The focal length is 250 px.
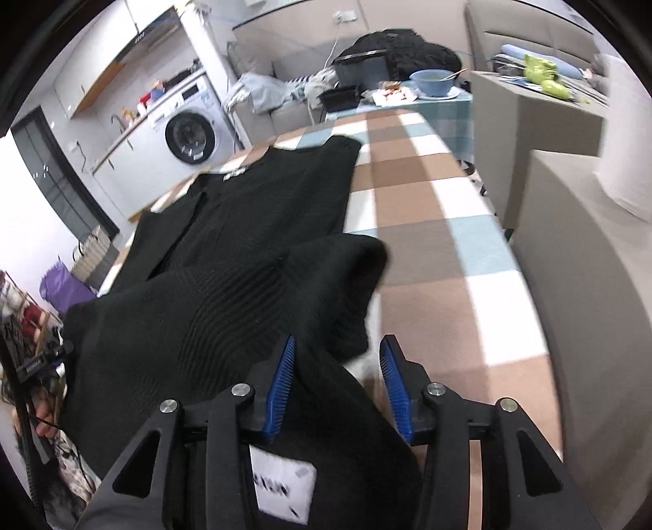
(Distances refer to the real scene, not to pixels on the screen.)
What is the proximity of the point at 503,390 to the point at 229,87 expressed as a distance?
2003mm

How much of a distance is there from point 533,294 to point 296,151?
0.40 metres

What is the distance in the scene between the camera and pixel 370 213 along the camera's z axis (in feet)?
0.76

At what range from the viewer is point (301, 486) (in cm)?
10.5

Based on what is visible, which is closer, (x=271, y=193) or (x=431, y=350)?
(x=431, y=350)

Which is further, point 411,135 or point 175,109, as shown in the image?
point 175,109

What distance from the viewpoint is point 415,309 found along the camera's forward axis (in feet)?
0.53

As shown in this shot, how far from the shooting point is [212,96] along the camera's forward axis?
1249 millimetres

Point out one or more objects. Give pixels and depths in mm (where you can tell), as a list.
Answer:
- smaller black tray (340, 97): 783 mm
- blue bowl (431, 80): 643 mm
- checked tabletop (428, 203): 217 mm
- black box (361, 65)

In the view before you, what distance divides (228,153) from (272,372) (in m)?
2.04

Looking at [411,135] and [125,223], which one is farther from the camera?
[125,223]

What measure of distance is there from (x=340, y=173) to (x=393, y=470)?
29.4 cm

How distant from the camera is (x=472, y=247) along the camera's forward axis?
174 millimetres

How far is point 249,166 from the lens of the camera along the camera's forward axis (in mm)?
416

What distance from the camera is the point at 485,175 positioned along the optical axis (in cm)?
65.7

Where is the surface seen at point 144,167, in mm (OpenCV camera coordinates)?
(-1818, -1069, 1655)

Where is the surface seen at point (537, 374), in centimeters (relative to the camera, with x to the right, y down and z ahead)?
(12.4, 5.7, 10.5)

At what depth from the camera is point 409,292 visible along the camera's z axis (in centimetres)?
16.9
